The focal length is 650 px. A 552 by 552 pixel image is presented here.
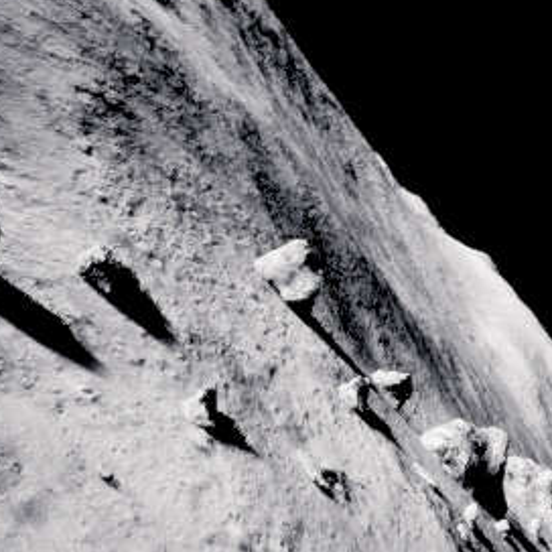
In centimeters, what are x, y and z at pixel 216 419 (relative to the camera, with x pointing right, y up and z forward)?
(-229, -567, 2508)

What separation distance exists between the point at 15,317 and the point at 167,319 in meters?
11.3

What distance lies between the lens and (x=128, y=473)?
17.3 m

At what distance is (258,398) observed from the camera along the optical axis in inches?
1282

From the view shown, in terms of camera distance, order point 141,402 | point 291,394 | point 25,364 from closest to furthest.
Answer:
1. point 25,364
2. point 141,402
3. point 291,394

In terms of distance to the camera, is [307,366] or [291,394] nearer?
[291,394]

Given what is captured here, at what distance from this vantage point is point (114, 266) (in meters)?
27.7

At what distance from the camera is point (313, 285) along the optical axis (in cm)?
5519

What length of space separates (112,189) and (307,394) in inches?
703

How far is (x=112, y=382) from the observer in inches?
858

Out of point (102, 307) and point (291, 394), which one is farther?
point (291, 394)

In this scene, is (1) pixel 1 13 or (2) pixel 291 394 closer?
(2) pixel 291 394

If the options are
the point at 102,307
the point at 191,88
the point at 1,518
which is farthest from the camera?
the point at 191,88

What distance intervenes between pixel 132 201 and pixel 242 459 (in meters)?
23.7

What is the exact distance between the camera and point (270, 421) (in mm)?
31281

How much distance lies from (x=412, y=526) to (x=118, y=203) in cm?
2598

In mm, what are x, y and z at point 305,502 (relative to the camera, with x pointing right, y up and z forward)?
(1232, -9314, 25778)

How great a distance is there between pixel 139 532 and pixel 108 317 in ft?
41.1

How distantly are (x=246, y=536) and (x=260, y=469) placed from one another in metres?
5.70

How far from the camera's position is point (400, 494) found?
37.2m

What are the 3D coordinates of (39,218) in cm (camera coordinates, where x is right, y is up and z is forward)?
(-1083, 250, 3099)

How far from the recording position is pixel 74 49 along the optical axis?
174 feet

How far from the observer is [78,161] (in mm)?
41117
